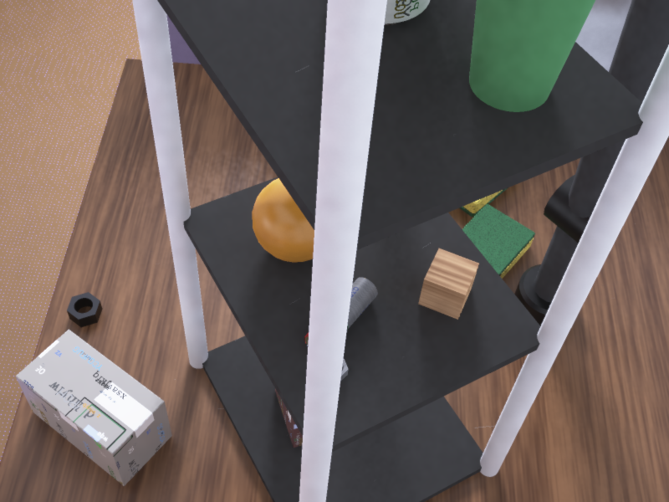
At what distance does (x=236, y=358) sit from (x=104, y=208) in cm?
27.9

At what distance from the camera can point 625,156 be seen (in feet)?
1.660

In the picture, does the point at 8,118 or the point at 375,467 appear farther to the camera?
the point at 8,118

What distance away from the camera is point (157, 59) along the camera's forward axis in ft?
1.927

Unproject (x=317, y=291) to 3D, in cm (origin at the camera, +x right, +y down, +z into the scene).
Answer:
(-0.9, 2.1, 43.2)

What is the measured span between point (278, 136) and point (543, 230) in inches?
26.71

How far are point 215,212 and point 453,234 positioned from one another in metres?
0.207

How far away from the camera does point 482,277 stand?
2.323ft

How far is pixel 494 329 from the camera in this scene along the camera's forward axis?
677 mm

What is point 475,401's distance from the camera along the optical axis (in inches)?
36.09

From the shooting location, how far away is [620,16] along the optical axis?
1280 millimetres

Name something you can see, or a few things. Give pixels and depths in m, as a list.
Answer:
- nut (82, 303): 0.957 m
- cube (448, 283): 0.660 m

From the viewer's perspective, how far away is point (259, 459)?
85.2cm

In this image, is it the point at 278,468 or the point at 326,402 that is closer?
the point at 326,402

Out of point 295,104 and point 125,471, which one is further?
point 125,471

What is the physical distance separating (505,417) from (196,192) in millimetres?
503

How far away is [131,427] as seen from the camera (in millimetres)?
794

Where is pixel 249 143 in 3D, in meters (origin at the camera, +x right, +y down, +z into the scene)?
(-0.113, -0.144, 1.135)
